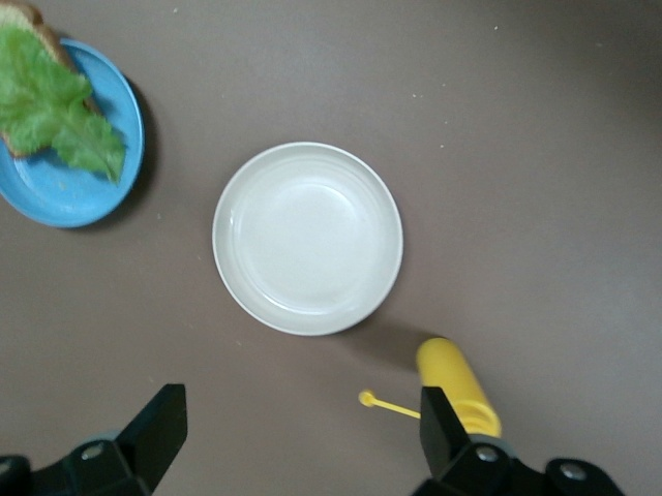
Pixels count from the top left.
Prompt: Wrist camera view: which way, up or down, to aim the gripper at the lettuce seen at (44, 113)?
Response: up

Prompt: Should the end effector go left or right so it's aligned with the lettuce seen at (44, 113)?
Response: left

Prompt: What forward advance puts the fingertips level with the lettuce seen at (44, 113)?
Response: 0.276m

